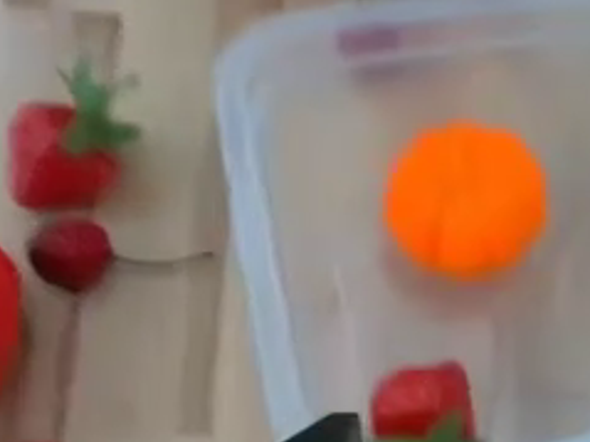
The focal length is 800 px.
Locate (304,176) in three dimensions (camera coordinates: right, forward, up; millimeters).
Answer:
(5, 290, 15)

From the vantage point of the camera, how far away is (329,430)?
97mm

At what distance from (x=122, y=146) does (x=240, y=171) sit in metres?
0.095

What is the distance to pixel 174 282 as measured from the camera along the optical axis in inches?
10.87

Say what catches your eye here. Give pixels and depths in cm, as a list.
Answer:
- orange ball (465, 201): 23.6 cm
- small strawberry (423, 406): 22.0 cm

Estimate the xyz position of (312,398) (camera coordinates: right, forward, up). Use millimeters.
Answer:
(6, 255, -56)

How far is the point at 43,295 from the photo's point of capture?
0.277 metres

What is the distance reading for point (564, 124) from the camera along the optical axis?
0.962 feet

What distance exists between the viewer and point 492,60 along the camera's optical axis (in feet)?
1.007

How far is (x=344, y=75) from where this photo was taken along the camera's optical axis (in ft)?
1.009

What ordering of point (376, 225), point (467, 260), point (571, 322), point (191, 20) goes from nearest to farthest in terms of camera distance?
point (467, 260)
point (571, 322)
point (376, 225)
point (191, 20)

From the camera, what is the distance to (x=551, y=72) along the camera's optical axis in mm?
303

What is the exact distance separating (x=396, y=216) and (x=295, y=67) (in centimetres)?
5.2

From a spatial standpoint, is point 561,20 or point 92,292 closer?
point 561,20

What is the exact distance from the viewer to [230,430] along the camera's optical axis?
0.253 m

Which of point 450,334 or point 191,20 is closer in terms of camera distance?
point 450,334

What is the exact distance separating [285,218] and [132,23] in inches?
3.81

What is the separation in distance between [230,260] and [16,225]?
7.0 cm
